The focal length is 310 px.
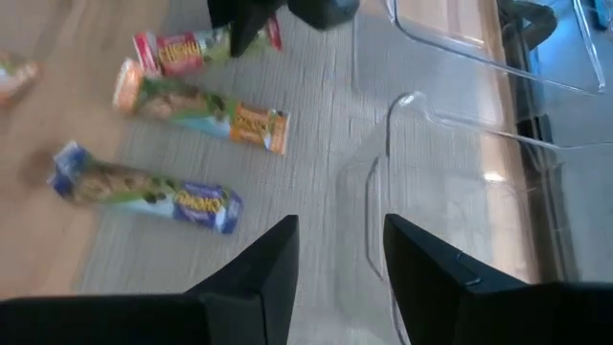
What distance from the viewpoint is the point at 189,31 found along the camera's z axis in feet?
0.965

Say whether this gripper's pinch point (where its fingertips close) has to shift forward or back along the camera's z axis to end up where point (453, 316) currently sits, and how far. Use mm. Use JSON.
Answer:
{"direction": "back", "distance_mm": 49}

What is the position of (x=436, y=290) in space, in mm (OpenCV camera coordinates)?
(27, 25, 67)

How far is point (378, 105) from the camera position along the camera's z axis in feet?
1.105

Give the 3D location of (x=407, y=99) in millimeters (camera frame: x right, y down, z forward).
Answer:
(109, -84, 352)

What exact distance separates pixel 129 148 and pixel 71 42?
106mm

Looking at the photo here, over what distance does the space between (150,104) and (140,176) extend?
2.37 inches

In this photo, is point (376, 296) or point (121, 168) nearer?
point (121, 168)

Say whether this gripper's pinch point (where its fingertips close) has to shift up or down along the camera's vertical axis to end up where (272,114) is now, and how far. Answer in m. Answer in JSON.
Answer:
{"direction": "up", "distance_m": 0.071}

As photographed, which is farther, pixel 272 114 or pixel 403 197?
pixel 403 197

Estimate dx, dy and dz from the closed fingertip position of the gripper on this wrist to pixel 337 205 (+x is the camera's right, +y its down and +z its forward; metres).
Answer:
(0.013, 0.011, 0.177)

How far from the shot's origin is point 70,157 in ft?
0.725

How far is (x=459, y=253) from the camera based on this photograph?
0.073 meters

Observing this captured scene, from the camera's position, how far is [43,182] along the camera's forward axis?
22.1 cm

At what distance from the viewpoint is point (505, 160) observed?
1.215ft

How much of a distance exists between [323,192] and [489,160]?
0.215 m

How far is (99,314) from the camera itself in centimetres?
3.6

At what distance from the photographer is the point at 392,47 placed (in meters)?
0.371

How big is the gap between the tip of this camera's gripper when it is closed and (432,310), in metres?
0.045

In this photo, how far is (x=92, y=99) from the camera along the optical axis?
9.78 inches

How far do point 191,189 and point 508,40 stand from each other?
47.3 centimetres

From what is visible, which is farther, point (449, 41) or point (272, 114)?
point (449, 41)

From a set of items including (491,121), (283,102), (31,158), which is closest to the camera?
(31,158)

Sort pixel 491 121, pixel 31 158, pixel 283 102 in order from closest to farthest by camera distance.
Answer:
1. pixel 31 158
2. pixel 283 102
3. pixel 491 121

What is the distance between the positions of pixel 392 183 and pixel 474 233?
0.105 m

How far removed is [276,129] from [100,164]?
138 millimetres

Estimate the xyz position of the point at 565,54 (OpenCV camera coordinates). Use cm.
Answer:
(38.3, -17.9, 46.5)
